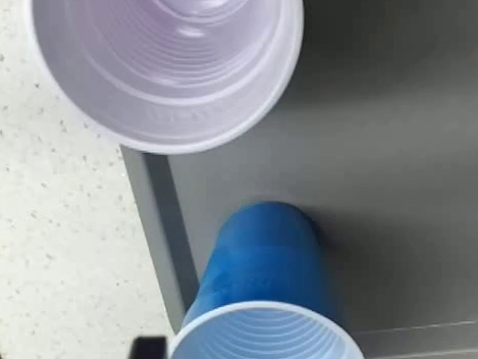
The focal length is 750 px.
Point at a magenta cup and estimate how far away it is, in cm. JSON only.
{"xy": [165, 4], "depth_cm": 35.8}
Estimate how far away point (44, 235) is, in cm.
43.9
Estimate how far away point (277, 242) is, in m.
0.37
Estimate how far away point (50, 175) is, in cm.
41.7
